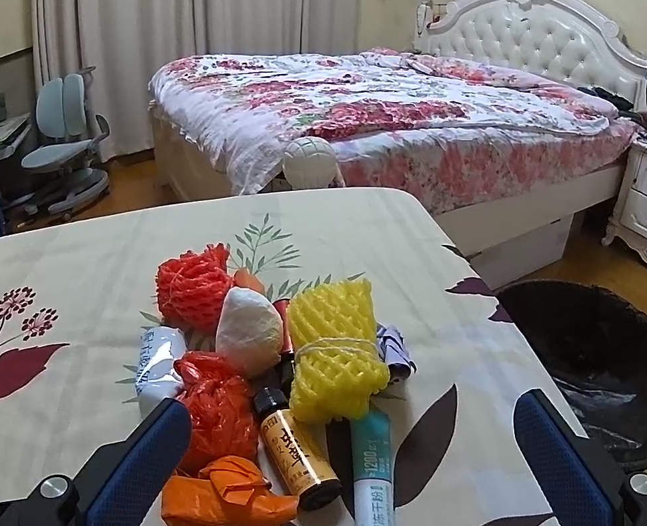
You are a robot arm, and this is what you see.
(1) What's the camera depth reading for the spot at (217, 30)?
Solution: about 2.5 metres
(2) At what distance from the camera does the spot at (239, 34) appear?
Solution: about 2.6 metres
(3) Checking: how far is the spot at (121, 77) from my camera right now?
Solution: about 2.4 metres
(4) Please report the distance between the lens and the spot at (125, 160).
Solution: about 2.7 metres
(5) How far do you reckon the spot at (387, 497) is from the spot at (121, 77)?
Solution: about 3.0 metres
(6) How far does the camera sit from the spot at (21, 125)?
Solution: about 1.8 metres
